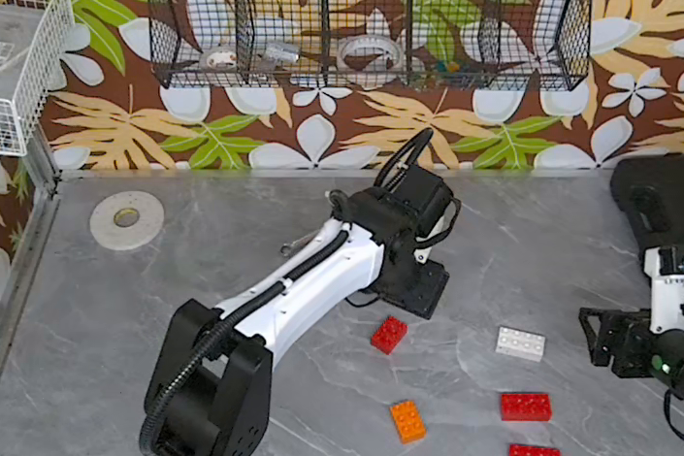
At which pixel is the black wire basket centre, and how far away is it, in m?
(328, 7), 0.983 m
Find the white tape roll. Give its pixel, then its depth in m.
(123, 219), 1.157 m
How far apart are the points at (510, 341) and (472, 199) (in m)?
0.296
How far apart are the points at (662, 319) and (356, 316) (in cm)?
44.5
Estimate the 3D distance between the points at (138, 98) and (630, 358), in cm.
83.5
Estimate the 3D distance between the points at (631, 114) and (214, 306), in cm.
74.3
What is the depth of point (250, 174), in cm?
126.5
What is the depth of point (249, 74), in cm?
96.7
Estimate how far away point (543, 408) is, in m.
0.939
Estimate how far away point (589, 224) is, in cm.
117.1
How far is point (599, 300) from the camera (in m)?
1.070
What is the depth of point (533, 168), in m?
1.269
